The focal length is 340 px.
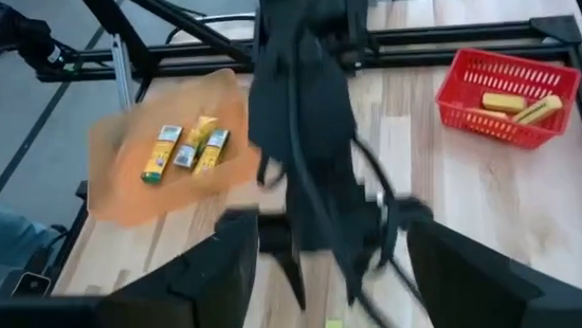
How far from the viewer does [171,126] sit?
0.599 metres

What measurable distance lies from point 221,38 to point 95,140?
26.7cm

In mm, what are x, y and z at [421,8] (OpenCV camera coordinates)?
(250, -296, 651)

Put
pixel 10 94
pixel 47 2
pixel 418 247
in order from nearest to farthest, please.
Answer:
pixel 418 247 → pixel 10 94 → pixel 47 2

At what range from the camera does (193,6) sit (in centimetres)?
229.4

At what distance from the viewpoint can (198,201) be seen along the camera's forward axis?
527 mm

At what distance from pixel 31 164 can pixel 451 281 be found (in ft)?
7.646

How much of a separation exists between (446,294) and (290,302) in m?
0.371

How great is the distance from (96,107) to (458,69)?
2.089 m

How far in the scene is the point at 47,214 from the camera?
1700 mm

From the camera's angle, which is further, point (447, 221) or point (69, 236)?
point (69, 236)

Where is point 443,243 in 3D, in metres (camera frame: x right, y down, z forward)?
(0.037, 0.019, 0.081)

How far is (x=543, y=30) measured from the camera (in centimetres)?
52.8

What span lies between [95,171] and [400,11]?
607 millimetres

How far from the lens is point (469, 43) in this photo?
575mm

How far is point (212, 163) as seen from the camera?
533 millimetres

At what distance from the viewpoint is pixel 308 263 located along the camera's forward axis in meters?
0.443

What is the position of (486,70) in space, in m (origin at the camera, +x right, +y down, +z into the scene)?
(0.293, -0.140, 0.507)

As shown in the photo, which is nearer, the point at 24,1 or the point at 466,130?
the point at 466,130

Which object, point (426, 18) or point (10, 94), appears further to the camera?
point (10, 94)

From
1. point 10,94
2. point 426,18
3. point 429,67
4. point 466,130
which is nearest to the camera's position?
point 466,130

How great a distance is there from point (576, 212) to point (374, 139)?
0.269 metres

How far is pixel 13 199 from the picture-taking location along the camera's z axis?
1797mm
